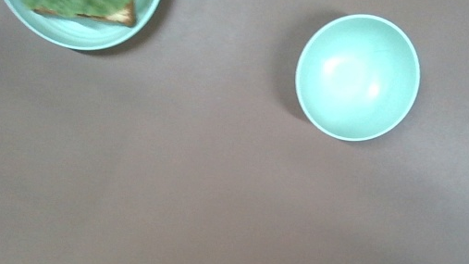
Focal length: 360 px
The green bowl at (359,65) is roughly 0.135 meters across.
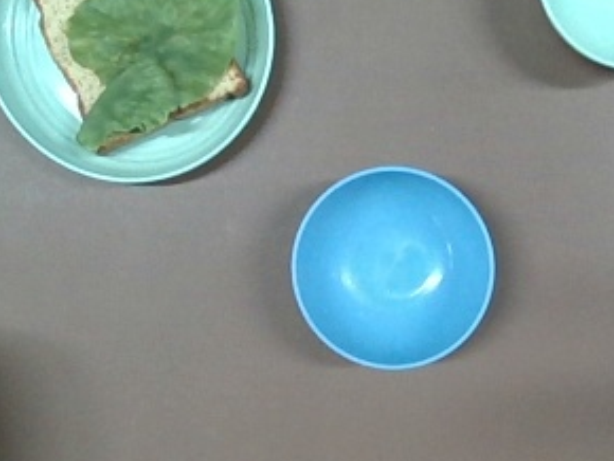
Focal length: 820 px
The blue bowl at (390,259) is roughly 0.135 meters across.
